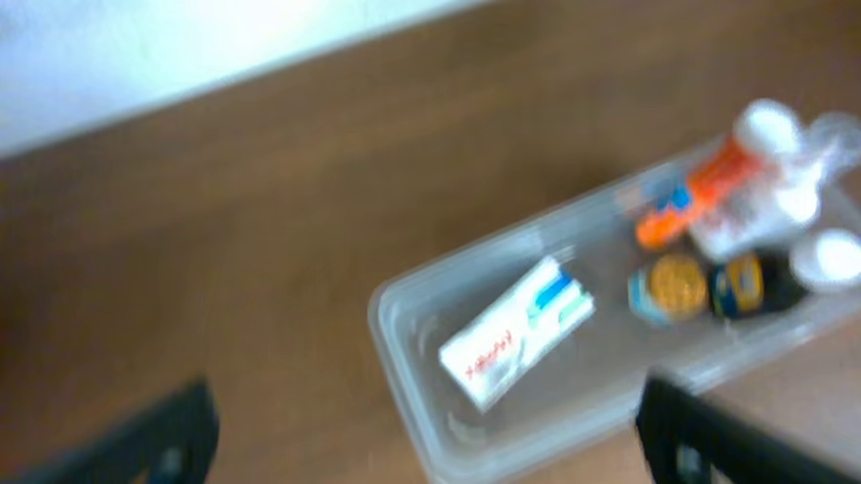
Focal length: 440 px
Prompt: How far does the camera sit from the container at (569, 404)? Give it in inches.
Response: 13.6 inches

Prompt: Say whether the white ribbed cap at (826, 253) is less than 22 inches from the pincer tips. Reply YES or NO.
Response: YES

Prompt: How far is the container at (569, 404) displaced sideways from the gripper fingers? Give it in inches.
Response: 4.3 inches to the right

